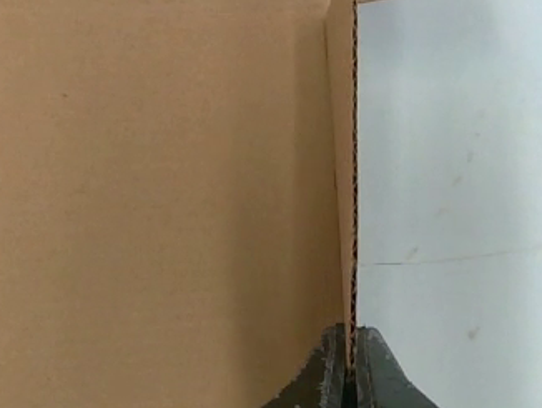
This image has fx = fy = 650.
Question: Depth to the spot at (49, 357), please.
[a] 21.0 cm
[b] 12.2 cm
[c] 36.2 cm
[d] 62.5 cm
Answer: [a]

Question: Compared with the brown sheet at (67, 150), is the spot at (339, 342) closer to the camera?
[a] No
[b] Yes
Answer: [b]

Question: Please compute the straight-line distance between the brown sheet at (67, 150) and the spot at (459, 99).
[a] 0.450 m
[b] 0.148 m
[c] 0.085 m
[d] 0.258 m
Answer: [b]

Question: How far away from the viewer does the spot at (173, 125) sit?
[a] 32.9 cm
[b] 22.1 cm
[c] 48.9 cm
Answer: [b]

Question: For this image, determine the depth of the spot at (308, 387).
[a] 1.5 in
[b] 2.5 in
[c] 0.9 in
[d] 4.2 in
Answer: [d]

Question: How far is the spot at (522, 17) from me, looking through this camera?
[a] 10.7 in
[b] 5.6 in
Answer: [a]

